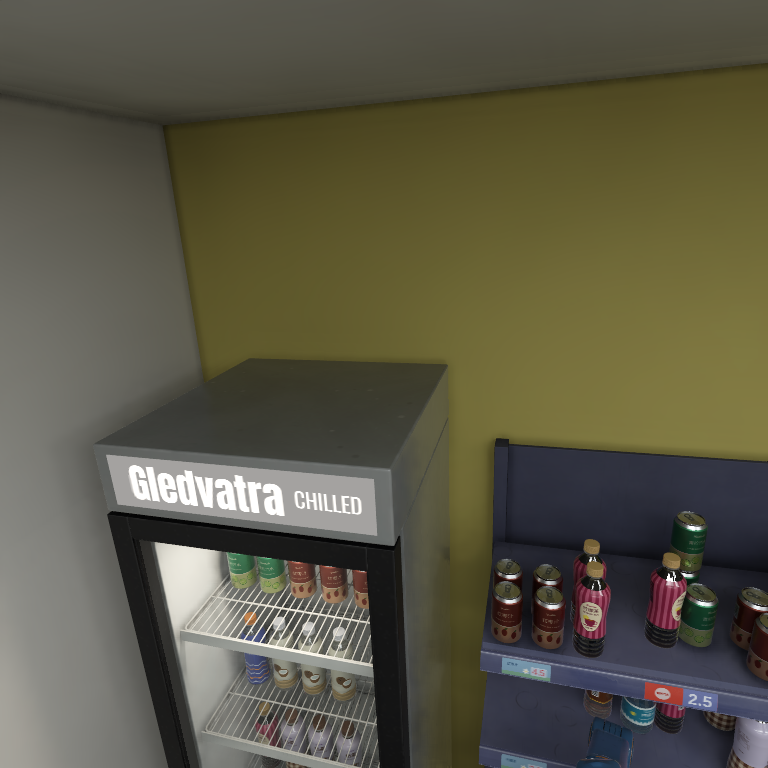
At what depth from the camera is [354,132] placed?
133.5 cm

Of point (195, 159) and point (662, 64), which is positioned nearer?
point (662, 64)

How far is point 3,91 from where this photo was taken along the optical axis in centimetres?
100.9

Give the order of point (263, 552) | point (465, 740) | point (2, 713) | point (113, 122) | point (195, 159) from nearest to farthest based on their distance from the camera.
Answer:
point (263, 552) < point (2, 713) < point (113, 122) < point (195, 159) < point (465, 740)

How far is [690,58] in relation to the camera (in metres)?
1.015

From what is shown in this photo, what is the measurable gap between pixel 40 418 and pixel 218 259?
2.136ft

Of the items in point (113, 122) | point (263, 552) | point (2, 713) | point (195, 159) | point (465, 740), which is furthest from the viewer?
point (465, 740)

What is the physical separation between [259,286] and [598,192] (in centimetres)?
92.6

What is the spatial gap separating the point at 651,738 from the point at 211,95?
69.09 inches

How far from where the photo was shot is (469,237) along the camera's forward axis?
134.2 centimetres

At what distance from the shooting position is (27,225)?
42.78 inches

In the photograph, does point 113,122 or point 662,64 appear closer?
point 662,64

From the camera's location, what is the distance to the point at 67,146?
1.171 metres

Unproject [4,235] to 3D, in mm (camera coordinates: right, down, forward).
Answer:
(-743, -291, 1040)

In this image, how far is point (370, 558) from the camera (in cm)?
93.3

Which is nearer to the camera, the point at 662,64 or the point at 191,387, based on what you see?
the point at 662,64

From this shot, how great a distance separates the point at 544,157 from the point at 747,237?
19.06 inches

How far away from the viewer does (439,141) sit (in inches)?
50.79

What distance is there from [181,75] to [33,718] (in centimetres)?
135.0

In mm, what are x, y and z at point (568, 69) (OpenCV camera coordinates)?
(366, -625, 1055)

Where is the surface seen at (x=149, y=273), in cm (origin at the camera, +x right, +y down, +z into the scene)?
(-63.4, -29.9, 143.7)

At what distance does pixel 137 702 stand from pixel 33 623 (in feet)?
1.609

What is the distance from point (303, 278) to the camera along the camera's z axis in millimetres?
1495
